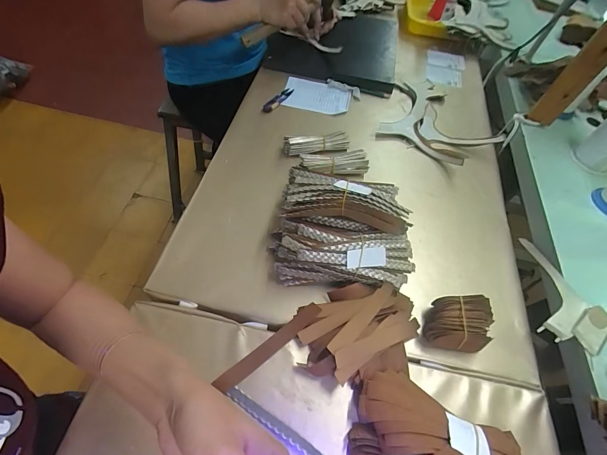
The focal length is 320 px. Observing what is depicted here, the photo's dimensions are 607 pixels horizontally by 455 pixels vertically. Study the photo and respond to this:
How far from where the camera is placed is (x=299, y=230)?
1.435ft

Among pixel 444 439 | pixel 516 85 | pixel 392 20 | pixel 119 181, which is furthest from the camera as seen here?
pixel 119 181

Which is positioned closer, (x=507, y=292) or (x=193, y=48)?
(x=507, y=292)

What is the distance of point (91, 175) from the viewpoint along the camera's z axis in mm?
1408

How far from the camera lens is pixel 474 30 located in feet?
2.48

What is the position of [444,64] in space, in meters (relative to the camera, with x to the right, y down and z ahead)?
(0.327, -0.379, 0.777)

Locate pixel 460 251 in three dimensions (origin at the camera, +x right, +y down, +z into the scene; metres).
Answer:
(0.244, 0.038, 0.515)

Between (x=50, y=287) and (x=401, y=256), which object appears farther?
(x=401, y=256)

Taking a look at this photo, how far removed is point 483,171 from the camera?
589mm

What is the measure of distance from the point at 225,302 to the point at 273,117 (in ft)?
1.30

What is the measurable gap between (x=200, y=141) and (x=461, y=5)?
3.072 feet

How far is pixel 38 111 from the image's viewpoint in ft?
4.89

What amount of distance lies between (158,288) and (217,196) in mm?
174

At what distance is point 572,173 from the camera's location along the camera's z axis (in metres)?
0.58

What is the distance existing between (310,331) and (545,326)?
0.31 metres

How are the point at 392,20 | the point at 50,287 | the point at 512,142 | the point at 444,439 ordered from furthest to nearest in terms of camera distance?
the point at 392,20
the point at 512,142
the point at 444,439
the point at 50,287

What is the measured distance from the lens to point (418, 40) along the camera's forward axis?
2.717 ft

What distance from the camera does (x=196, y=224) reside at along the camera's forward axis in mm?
495

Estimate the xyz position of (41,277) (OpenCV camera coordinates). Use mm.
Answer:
(-240, 46, 287)

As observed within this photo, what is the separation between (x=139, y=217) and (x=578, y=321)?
1.33m

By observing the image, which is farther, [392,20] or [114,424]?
[392,20]

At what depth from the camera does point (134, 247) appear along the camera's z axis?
4.144ft

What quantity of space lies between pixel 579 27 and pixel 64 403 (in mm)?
1347
